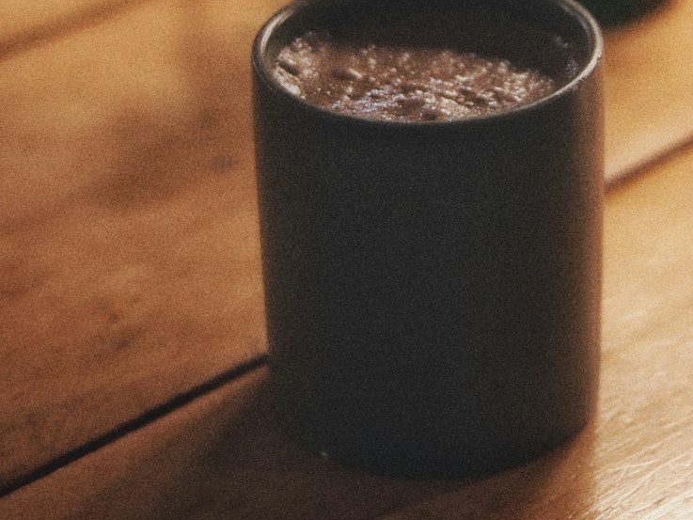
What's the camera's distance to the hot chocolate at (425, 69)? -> The hot chocolate at (425, 69) lies at roughly 60.5 cm from the camera.
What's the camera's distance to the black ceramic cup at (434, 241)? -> The black ceramic cup at (434, 241) lies at roughly 57.0 cm from the camera.
